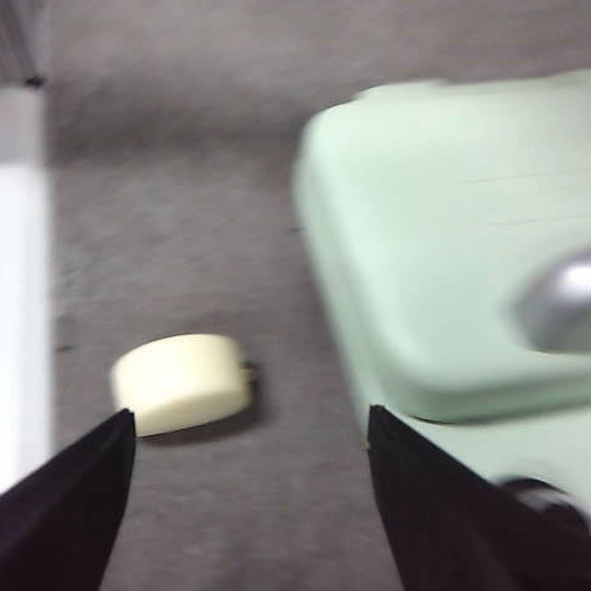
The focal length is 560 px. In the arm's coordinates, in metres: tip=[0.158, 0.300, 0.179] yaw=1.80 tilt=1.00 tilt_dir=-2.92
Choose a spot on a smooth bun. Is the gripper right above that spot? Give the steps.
Smooth bun: at (182, 382)
Spot straight below the gripper: (242, 563)
Error right in the image ≈ -0.029 m
Error up in the image ≈ 0.066 m
Image right, in the arm's axes = (cos(yaw), sin(yaw)) = (cos(1.80), sin(1.80)) = (-0.227, 0.974)
Image up, in the arm's axes = (-sin(yaw), cos(yaw)) = (-0.974, -0.227)
Move = error right · image right + error up · image up = -0.029 · (-0.227, 0.974) + 0.066 · (-0.974, -0.227) = (-0.058, -0.043) m
Target = tip + move = (0.158, 0.300) + (-0.058, -0.043) = (0.100, 0.257) m
Length of the move = √((-0.058)² + (-0.043)²) = 0.072 m
Lined up (within 0.02 m)? 0.072 ≥ 0.02, so no
